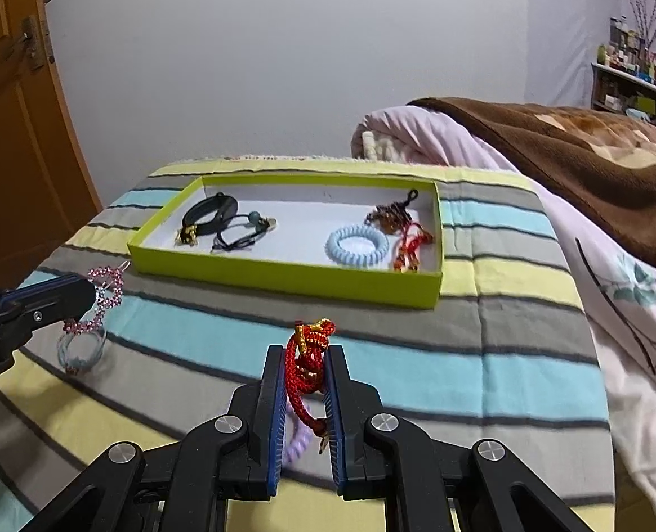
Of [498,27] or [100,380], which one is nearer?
[100,380]

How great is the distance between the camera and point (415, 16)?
113.5cm

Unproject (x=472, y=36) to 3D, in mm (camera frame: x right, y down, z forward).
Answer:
(675, -1038, 1225)

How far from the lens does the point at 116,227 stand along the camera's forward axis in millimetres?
387

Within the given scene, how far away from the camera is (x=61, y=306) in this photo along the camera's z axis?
0.134 m

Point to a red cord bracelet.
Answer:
[307, 362]

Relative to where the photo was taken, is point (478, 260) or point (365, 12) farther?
point (365, 12)

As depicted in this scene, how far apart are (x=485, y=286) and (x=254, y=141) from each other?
1250 mm

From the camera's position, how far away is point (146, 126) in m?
1.142

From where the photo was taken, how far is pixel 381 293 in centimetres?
24.8

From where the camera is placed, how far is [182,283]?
289 mm

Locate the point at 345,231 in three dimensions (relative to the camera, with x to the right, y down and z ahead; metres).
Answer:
(0.016, -0.031, 0.321)

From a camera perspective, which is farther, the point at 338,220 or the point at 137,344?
the point at 338,220

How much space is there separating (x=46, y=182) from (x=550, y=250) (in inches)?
50.84

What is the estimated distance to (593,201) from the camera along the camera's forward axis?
45.8 cm

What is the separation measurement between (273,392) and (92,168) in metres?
1.504

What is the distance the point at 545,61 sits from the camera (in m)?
1.357

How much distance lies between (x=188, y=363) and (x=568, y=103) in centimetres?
230.1
